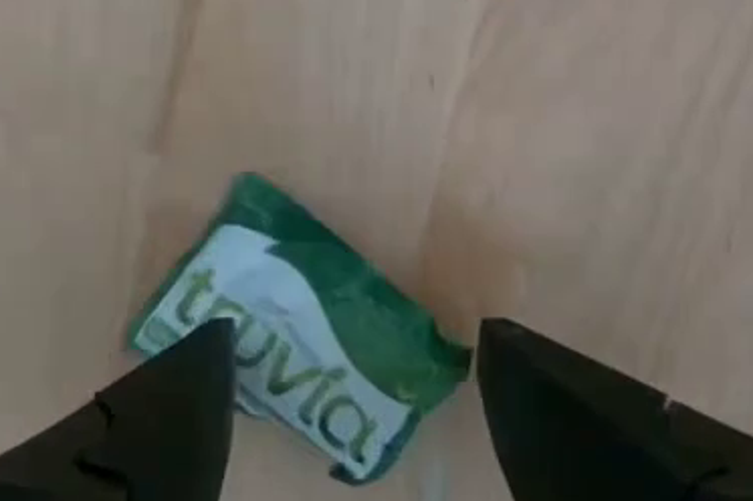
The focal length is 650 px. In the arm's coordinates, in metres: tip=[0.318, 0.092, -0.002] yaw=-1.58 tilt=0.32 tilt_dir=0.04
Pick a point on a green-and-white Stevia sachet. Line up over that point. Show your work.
Green-and-white Stevia sachet: pixel (350, 366)
Where the gripper would land: (355, 342)
Gap right in the picture ≈ -0.001 m
Gap up in the picture ≈ -0.003 m
Picture right, in the arm's axes = (cos(yaw), sin(yaw)) = (cos(-1.58), sin(-1.58)) = (-0.009, -1.000)
Picture up, in the arm's axes = (-sin(yaw), cos(yaw)) = (1.000, -0.009)
Move = gap right * picture right + gap up * picture up = -0.001 * (-0.009, -1.000) + (-0.003) * (1.000, -0.009) = (-0.003, 0.001) m
Target = tip + move = (0.318, 0.092) + (-0.003, 0.001) = (0.315, 0.093) m
Distance to move = sqrt((-0.003)^2 + 0.001^2) = 0.003 m
Lined up to begin with (within 0.02 m)? 0.003 < 0.02, so yes
